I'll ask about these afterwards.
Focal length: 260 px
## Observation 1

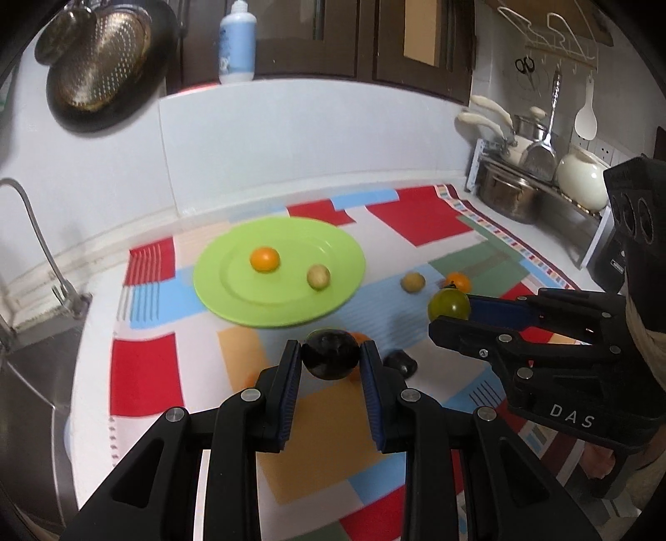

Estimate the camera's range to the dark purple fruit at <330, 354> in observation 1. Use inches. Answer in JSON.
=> {"estimate_in": 4.3}
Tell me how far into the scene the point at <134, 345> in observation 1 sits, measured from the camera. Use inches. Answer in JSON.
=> {"estimate_in": 8.5}
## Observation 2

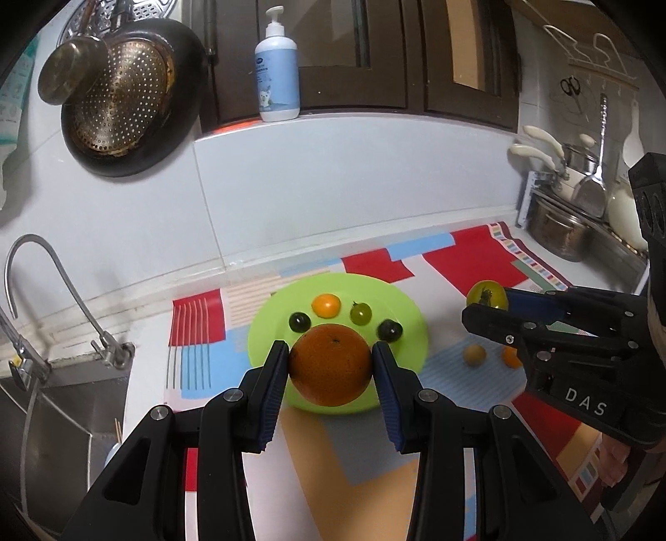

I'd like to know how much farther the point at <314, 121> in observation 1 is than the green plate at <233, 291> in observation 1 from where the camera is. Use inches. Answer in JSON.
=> {"estimate_in": 3.5}
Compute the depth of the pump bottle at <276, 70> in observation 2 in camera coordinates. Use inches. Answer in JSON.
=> {"estimate_in": 9.6}
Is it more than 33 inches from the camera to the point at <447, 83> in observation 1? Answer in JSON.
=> {"estimate": false}
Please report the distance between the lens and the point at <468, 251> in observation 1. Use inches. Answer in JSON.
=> {"estimate_in": 15.3}
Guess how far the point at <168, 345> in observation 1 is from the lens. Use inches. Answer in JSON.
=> {"estimate_in": 9.0}
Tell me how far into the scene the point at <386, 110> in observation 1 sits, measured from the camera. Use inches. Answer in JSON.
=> {"estimate_in": 16.2}
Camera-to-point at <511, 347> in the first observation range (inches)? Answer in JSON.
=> {"estimate_in": 3.7}
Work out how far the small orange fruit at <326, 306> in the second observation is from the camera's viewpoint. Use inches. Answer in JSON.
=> {"estimate_in": 12.7}
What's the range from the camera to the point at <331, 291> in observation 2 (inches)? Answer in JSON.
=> {"estimate_in": 14.5}
